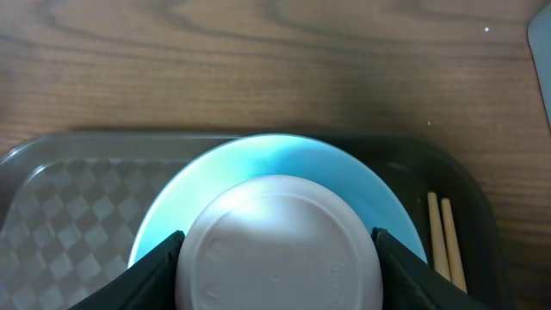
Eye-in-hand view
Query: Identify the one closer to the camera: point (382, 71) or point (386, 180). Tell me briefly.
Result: Point (386, 180), I think.
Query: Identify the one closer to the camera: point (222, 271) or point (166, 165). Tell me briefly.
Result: Point (222, 271), I think.
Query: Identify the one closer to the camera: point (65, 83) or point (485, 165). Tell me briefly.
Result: Point (485, 165), I think.
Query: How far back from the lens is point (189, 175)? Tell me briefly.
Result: Roughly 12.6 cm from the viewpoint.
